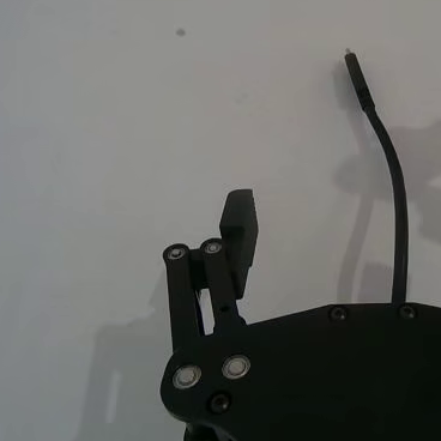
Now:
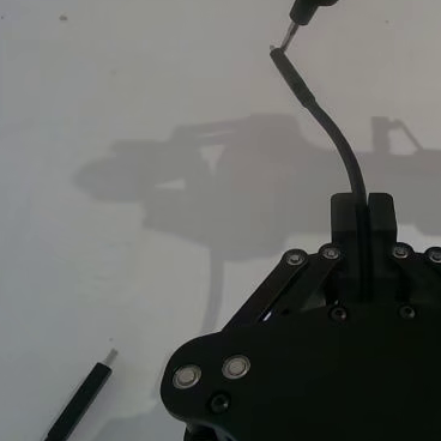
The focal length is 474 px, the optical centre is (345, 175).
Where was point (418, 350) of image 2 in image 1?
on the gripper
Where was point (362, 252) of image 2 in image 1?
moved
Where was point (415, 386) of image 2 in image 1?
on the gripper
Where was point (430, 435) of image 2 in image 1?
on the gripper
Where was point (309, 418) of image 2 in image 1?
on the gripper
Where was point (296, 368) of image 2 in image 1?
on the gripper
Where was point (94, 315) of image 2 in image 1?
hidden
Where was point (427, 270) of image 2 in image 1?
on the gripper
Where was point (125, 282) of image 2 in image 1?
hidden
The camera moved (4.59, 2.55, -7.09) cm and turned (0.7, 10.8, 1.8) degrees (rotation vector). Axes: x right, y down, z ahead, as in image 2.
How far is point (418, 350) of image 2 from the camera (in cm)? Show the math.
In image 1: it moves with the camera, so can't triangulate
Depth ≈ 10.5 cm
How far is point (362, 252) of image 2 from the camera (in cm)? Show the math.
In image 1: it moved, so can't triangulate
Depth ≈ 15.2 cm
